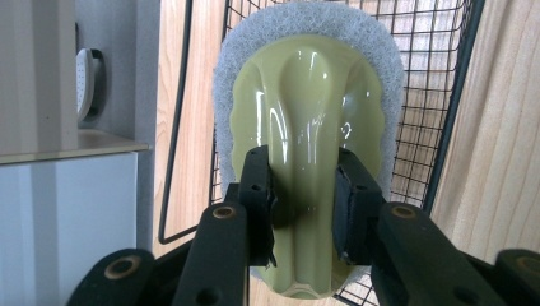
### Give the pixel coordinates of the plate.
This image doesn't seem to have a plate in it.

